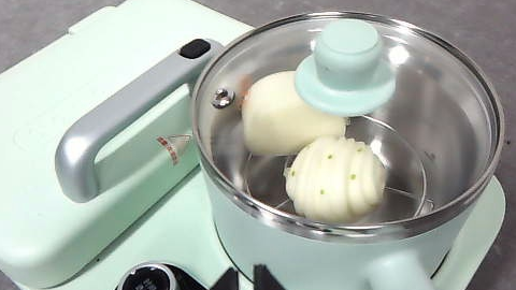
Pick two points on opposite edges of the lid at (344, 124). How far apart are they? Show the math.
Real size ≈ 15.4 cm
Edge pixels: (194, 124), (502, 124)
Size in the image = 502 − 194 = 308 px
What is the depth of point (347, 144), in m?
0.270
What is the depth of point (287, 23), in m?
0.296
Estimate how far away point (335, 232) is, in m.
0.209
